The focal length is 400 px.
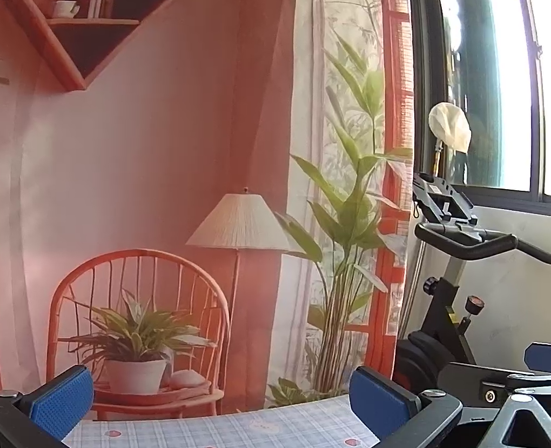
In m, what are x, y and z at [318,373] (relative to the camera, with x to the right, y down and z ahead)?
(0.121, 0.385, 1.007)

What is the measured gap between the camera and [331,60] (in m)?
0.935

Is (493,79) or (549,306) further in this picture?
(493,79)

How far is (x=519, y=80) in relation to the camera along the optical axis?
1349 mm

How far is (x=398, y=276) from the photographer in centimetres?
107.2

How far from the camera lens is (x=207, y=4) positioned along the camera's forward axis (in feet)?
2.592

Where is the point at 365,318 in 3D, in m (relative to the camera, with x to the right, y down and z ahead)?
(0.242, 0.242, 1.035)

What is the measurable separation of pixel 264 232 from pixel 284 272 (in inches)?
4.23

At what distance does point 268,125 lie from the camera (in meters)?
0.876

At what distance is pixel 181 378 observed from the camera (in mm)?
853

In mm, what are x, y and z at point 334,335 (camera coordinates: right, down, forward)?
(156, 281, 1006)

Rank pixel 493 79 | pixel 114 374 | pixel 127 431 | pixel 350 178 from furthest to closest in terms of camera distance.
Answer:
pixel 493 79, pixel 350 178, pixel 114 374, pixel 127 431

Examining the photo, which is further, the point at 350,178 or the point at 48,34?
the point at 350,178

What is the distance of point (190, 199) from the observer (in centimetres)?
81.9

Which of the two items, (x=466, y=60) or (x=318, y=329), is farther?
(x=466, y=60)

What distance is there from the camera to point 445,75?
1.592 metres

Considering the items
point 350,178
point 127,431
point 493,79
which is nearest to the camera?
point 127,431

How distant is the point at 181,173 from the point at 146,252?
17.6cm

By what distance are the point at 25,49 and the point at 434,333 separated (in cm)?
125.4

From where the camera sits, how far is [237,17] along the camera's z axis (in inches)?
32.38

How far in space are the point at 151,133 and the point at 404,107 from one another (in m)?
0.671

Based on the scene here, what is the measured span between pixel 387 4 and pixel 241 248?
0.799 m

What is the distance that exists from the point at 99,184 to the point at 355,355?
2.506 ft
